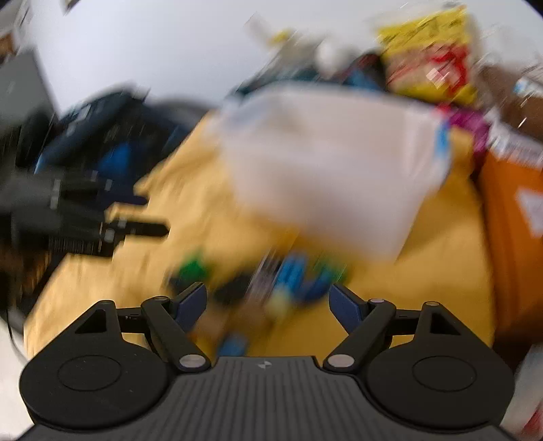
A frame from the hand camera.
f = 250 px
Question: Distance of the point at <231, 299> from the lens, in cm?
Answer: 27.7

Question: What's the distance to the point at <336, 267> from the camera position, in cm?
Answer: 27.4

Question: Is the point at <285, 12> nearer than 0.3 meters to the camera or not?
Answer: No

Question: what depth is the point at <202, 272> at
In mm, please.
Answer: 301

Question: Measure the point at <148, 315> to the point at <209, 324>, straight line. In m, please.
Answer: 0.182

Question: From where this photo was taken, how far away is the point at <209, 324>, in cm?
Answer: 24.4

